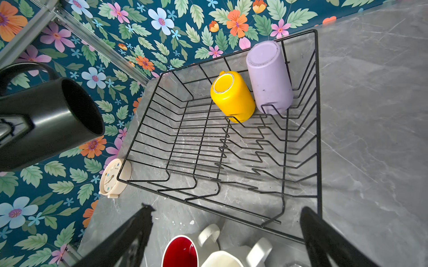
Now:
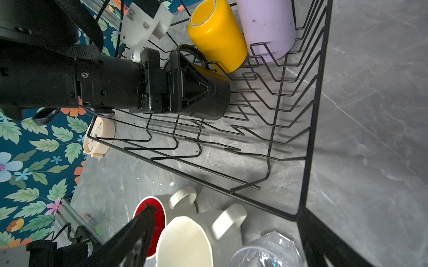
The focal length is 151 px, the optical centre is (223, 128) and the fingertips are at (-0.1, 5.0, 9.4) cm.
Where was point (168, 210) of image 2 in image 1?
[198, 247]
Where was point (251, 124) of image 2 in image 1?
[264, 164]
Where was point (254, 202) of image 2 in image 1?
[282, 233]
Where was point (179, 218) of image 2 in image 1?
[215, 253]
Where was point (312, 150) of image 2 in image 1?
[321, 188]
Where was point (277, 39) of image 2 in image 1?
[281, 100]
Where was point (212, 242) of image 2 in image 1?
out of view
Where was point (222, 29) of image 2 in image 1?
[239, 95]
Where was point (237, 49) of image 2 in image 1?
[249, 106]
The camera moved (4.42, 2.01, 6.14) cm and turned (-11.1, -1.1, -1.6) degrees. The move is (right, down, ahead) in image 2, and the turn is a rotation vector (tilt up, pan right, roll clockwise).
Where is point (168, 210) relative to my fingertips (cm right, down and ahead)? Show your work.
In image 1: (198, 247)
Lens distortion: small
With the camera's turn undone = (198, 247) rotated by (11.1, 1.1, 1.6) degrees = (201, 205)
Parallax in x = 201 - 168 = 33 px
Pixels from centre = 201 - 223 = -22 px
Depth = (focal length * move right - pixels from centre * move ahead) / parallax = (151 * 4.42 - (-22) * 6.14) / 33 = (667.42 - (-135.08)) / 33 = 802.5 / 33 = 24.3 cm
Right of the camera ~ -9.0 cm
Down from the camera ~ 12.5 cm
Offset = (right, down, depth) - fingertips = (-9.0, 12.5, 24.3) - (-0.1, 5.0, 9.4) = (-8.9, 7.5, 14.9) cm
Would closing now pinch that exact spot? no
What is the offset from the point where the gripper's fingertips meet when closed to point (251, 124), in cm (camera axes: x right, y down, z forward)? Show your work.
In image 1: (264, 164)
Lens distortion: small, but non-square pixels can throw off triangulation
Estimated depth ~ 28.9 cm
Right of the camera = (x - centre x) * depth / focal length = (251 - 223) * 28.9 / 151 = 5.4 cm
Down from the camera = (y - centre y) * depth / focal length = (124 - 128) * 28.9 / 151 = -0.8 cm
Offset = (right, down, depth) - fingertips = (5.4, -0.8, 28.9) - (-0.1, 5.0, 9.4) = (5.5, -5.8, 19.5) cm
Would closing now pinch that exact spot? no
